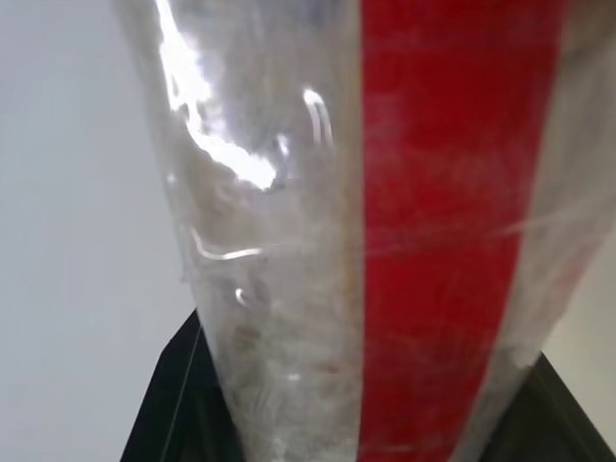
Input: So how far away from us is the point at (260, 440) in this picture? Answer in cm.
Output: 6.6cm
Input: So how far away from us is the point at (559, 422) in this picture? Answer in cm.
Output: 6.5cm
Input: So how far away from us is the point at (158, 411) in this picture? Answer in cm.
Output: 6.1cm
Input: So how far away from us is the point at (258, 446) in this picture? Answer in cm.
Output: 6.6cm
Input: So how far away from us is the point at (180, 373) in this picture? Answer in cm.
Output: 6.6cm
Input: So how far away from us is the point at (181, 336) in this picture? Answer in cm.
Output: 7.6cm
